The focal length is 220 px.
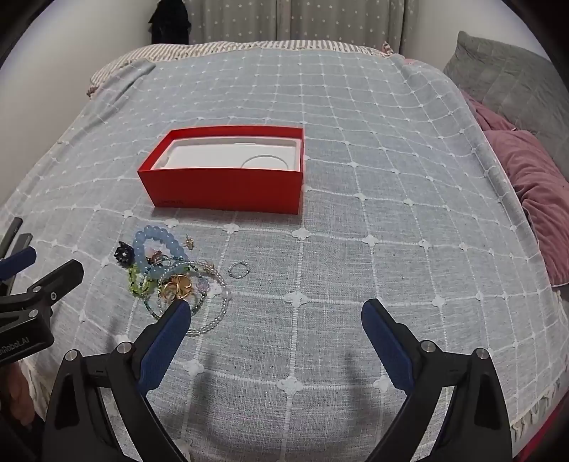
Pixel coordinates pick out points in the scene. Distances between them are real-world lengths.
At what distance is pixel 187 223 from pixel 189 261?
0.051m

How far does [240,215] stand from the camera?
0.761 ft

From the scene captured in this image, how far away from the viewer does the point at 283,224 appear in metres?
0.223

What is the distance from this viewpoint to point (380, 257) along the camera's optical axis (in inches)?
7.75

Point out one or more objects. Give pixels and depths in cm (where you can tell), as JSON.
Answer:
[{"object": "small ring", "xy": [239, 268]}, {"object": "blue bead bracelet", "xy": [160, 245]}, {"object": "green bead bracelet", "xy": [137, 282]}, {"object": "open red box", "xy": [227, 192], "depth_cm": 21.3}, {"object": "striped sheet", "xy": [213, 48]}, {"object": "grey-blue checked bedspread", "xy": [391, 213], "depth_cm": 23.4}]

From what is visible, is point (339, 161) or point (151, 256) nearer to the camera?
point (151, 256)

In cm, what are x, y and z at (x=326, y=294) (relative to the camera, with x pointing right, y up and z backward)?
(4.0, -4.6, -17.4)

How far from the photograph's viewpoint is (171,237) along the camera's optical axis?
0.208 metres

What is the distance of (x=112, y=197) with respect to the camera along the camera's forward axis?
9.83 inches

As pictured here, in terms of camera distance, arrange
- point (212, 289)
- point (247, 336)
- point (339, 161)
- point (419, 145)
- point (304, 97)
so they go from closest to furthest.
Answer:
point (247, 336)
point (212, 289)
point (339, 161)
point (419, 145)
point (304, 97)

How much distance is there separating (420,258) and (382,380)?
5.14 inches

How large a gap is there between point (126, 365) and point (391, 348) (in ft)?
0.331

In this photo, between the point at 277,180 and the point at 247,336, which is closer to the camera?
the point at 247,336

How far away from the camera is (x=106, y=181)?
0.275m

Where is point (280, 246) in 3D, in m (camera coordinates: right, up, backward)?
(0.002, -0.006, -0.206)

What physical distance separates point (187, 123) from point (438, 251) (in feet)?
1.615

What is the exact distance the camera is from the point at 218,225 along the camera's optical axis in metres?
0.224

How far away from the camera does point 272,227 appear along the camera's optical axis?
220 millimetres
